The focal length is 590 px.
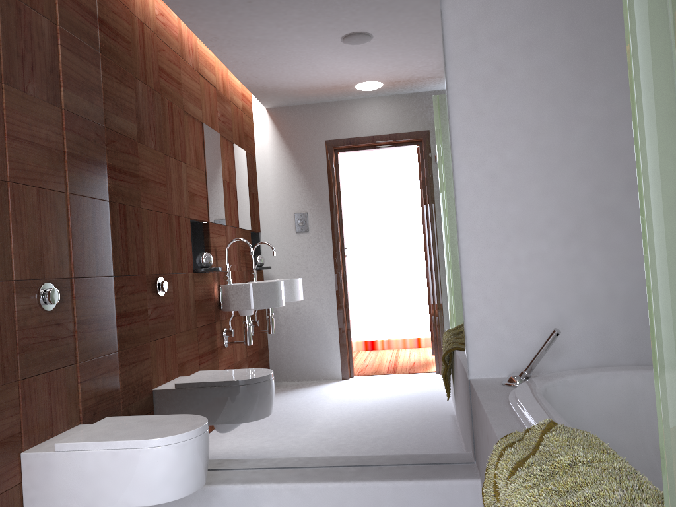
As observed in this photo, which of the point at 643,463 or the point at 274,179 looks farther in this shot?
the point at 274,179

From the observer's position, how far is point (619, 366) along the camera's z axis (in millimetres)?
2225

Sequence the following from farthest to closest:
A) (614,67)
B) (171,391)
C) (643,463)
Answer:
1. (171,391)
2. (614,67)
3. (643,463)

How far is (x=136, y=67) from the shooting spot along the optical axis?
2.48 metres

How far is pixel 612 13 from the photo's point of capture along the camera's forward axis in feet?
7.38

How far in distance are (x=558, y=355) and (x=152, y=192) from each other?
1.77 m

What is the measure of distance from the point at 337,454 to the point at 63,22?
1987mm

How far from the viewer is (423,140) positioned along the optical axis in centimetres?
231

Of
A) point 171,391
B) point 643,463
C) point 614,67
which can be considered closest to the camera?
point 643,463

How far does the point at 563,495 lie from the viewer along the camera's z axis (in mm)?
1035

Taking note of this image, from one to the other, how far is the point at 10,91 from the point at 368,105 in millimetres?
1268

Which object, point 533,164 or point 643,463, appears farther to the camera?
point 533,164

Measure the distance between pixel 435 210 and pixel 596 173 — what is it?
0.63 m

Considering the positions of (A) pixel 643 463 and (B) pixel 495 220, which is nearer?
(A) pixel 643 463

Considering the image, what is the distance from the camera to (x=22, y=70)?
6.51 feet

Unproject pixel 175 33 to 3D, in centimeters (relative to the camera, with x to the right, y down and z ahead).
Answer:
(-68, -92, 246)

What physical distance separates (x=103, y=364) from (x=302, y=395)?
2.65ft

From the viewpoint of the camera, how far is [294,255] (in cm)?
237

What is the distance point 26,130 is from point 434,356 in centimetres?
168

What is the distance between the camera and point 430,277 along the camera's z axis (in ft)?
7.55

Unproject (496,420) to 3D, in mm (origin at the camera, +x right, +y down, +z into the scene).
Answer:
(454, 480, 1680)

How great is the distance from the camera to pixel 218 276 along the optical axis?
2.41m

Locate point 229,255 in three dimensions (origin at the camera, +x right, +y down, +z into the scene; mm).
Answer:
(-447, 7, 2408)
